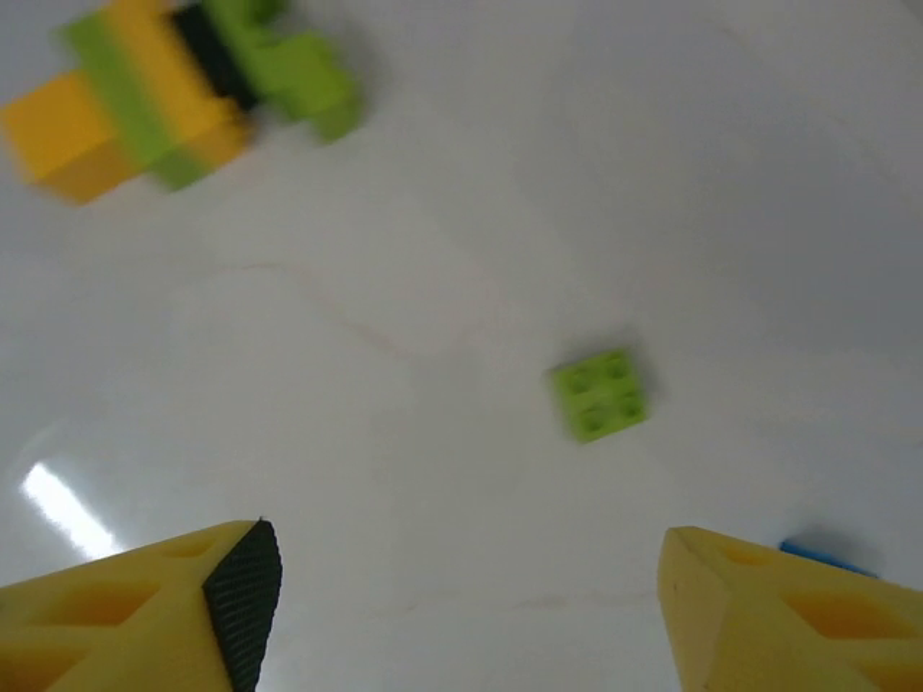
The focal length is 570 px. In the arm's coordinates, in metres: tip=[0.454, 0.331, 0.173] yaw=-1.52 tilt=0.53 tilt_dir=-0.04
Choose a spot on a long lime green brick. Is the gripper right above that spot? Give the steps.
Long lime green brick: at (296, 72)
Going straight down, the gripper lands at: (446, 447)
Offset right in the image ≈ -0.060 m
Offset up in the image ≈ 0.147 m
Image right, in the arm's axes = (cos(yaw), sin(yaw)) = (cos(-1.52), sin(-1.52)) = (0.051, -0.999)
Image up, in the arm's axes = (-sin(yaw), cos(yaw)) = (0.999, 0.051)
Move = offset right × image right + offset up × image up = -0.060 × (0.051, -0.999) + 0.147 × (0.999, 0.051) = (0.144, 0.067) m
Target = tip + move = (0.454, 0.331) + (0.144, 0.067) = (0.598, 0.398) m
Distance to move = √(0.144² + 0.067²) = 0.159 m
Lined up (within 0.02 m)? 0.159 ≥ 0.02, so no
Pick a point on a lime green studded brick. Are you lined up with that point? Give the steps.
Lime green studded brick: at (600, 392)
Going straight down, the gripper lands at: (446, 447)
Offset right in the image ≈ 0.061 m
Offset up in the image ≈ 0.024 m
Image right, in the arm's axes = (cos(yaw), sin(yaw)) = (cos(-1.52), sin(-1.52)) = (0.051, -0.999)
Image up, in the arm's axes = (-sin(yaw), cos(yaw)) = (0.999, 0.051)
Move = offset right × image right + offset up × image up = 0.061 × (0.051, -0.999) + 0.024 × (0.999, 0.051) = (0.027, -0.060) m
Target = tip + move = (0.454, 0.331) + (0.027, -0.060) = (0.481, 0.271) m
Distance to move = √(0.027² + (-0.060)²) = 0.066 m
Lined up (within 0.02 m)? 0.066 ≥ 0.02, so no
